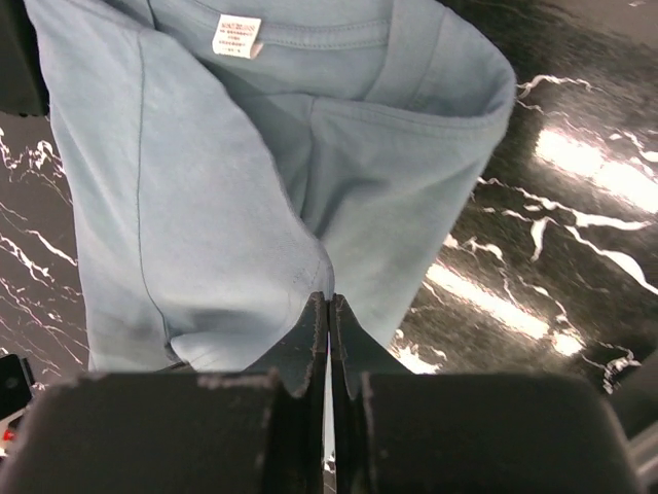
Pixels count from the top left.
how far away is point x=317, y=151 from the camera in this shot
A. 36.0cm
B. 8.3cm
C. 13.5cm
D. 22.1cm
D
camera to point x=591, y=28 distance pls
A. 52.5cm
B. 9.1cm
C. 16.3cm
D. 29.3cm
C
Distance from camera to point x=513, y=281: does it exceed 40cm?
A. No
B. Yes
A
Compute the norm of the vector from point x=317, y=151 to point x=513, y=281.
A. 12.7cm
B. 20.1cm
A
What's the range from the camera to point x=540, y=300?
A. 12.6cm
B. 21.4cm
B
